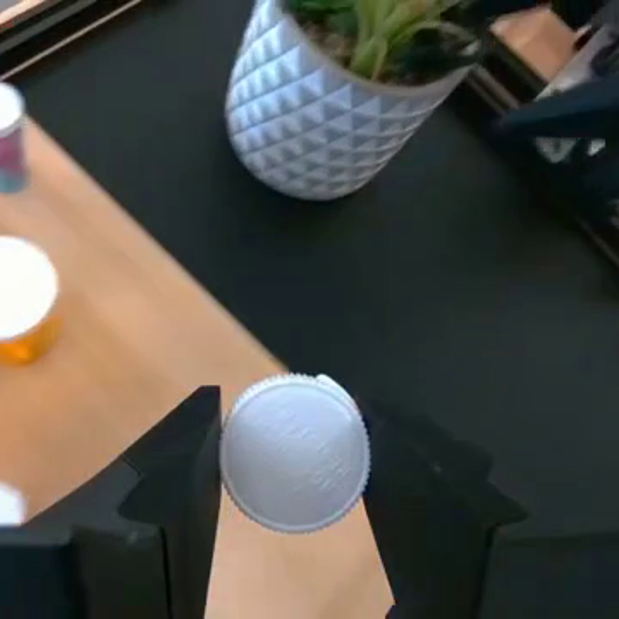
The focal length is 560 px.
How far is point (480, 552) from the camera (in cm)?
6.1
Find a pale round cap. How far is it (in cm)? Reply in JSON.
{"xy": [294, 451], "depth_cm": 9.3}
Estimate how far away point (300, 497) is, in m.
0.092
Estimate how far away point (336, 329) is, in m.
0.394
